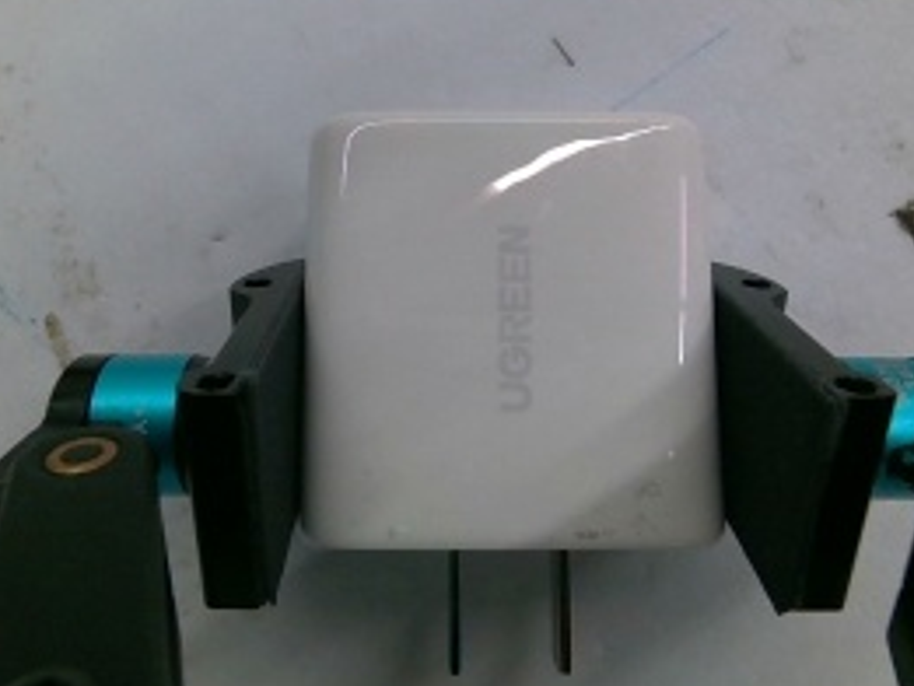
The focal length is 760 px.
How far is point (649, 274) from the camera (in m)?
0.082
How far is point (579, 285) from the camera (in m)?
0.081
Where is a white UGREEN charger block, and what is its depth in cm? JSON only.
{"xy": [516, 414], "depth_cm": 8.0}
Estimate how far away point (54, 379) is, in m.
0.110
